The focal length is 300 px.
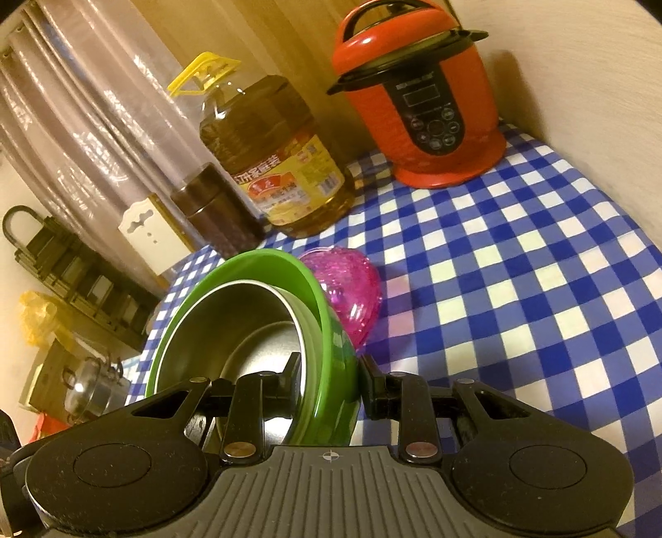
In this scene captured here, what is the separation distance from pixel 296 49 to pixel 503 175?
0.42 meters

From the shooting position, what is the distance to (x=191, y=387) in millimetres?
86

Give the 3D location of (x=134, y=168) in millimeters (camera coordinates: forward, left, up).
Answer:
(1392, 1096, 659)

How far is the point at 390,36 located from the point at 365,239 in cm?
28.8

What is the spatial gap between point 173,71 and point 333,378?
1633 mm

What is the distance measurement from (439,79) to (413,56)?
43 millimetres

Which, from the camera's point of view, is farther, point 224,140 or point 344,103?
point 344,103

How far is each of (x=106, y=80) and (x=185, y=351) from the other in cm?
178.9

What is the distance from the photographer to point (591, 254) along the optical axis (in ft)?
0.76

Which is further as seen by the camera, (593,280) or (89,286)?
(89,286)

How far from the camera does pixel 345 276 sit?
13.65 inches

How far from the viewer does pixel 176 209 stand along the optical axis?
156.2 cm

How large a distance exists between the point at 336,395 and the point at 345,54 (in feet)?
1.35

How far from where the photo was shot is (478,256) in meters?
0.32

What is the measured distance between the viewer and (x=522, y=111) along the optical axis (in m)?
0.39

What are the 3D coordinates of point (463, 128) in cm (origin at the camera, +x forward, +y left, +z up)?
(33.9, -17.4, 20.6)

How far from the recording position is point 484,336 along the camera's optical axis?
25.5 centimetres

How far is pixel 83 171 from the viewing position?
4.495ft

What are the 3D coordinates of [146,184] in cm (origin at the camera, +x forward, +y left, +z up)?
(146.5, 104.1, 57.5)

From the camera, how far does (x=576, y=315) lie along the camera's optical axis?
21.0cm

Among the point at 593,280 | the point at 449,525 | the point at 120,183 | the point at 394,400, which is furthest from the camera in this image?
the point at 120,183

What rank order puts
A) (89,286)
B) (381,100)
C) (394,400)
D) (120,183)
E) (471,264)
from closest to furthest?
(394,400) < (471,264) < (381,100) < (120,183) < (89,286)

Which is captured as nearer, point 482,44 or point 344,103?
point 482,44
